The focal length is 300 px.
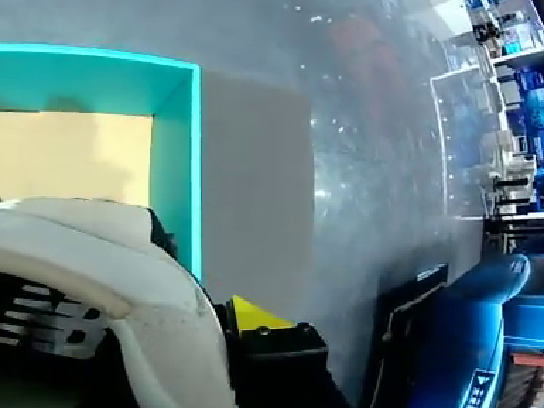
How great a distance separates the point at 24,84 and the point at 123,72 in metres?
0.10

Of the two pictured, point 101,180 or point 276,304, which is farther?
point 276,304

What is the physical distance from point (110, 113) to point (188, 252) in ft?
0.67

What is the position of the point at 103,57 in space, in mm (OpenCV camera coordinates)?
(-128, -118, 189)

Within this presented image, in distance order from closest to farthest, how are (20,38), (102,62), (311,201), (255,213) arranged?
(102,62) → (20,38) → (255,213) → (311,201)

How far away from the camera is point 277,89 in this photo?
0.48m

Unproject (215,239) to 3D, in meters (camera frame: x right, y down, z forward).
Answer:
(-0.076, 0.048, 0.401)

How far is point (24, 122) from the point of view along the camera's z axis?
0.24 meters

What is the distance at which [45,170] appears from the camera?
262 mm

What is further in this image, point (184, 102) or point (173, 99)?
point (173, 99)

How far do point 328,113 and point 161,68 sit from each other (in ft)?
1.35

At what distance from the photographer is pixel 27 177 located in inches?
9.79

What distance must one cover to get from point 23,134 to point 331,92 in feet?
1.80

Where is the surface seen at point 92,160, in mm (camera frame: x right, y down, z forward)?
(-204, -50, 297)

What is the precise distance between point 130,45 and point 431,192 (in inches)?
37.53

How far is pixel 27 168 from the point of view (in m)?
0.25

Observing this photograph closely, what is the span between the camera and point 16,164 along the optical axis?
0.24 meters

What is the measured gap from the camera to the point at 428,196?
35.40 inches

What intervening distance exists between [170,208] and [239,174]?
0.17 meters

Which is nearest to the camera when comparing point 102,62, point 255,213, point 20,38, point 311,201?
point 102,62

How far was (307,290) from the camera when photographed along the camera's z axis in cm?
50.8

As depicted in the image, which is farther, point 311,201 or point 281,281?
point 311,201

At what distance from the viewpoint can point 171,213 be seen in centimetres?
27.3
